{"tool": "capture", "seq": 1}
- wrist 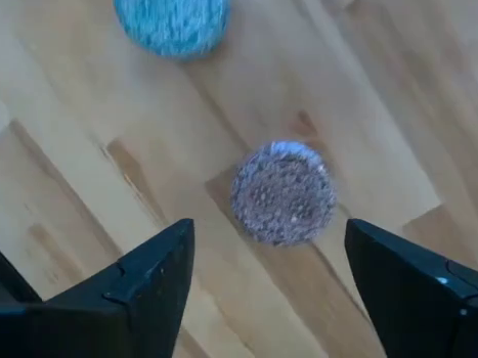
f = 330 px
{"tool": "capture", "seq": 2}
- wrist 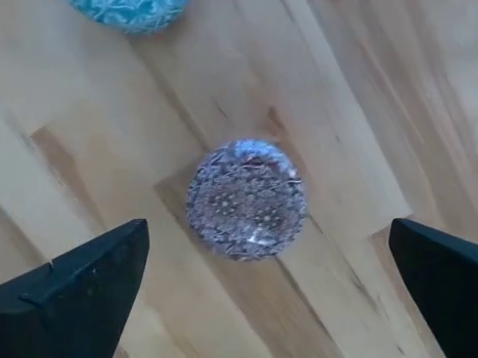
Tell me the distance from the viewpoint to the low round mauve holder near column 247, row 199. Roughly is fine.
16 cm from the camera.
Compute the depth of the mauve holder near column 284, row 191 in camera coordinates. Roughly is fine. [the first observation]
It's 19 cm away.
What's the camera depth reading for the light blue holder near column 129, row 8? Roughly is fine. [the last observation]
14 cm, roughly.
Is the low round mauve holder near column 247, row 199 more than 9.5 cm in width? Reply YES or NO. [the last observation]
NO
